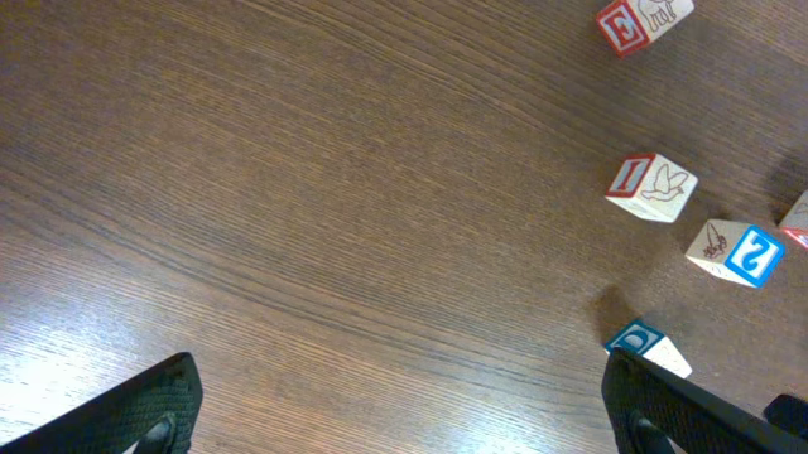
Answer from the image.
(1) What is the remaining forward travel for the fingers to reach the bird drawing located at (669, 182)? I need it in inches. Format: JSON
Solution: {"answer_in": 6}
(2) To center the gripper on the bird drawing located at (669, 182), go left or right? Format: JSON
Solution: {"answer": "right"}
